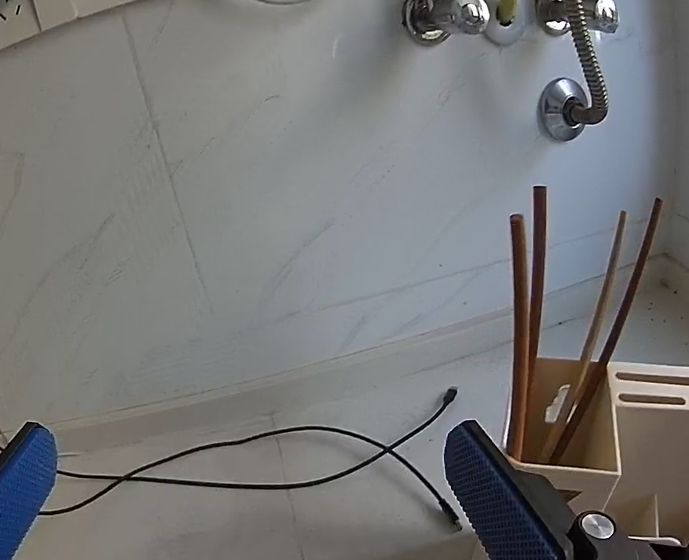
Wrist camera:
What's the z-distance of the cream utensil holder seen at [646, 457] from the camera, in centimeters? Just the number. 21.1
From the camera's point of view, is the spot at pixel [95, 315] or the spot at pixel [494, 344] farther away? spot at pixel [494, 344]
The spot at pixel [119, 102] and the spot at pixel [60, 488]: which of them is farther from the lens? spot at pixel [60, 488]
